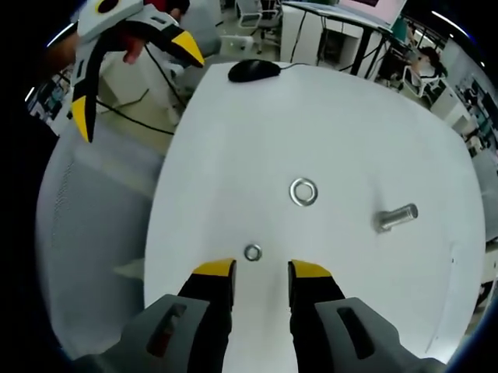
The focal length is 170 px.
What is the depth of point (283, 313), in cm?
14.2
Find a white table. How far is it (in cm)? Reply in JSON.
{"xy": [334, 116], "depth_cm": 23.4}
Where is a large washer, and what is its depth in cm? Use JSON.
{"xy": [303, 192], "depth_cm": 19.0}
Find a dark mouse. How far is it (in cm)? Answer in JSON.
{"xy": [254, 70], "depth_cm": 25.9}
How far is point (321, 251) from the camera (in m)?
0.165
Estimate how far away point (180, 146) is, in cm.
22.4
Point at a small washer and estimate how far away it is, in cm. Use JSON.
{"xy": [253, 252], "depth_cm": 16.9}
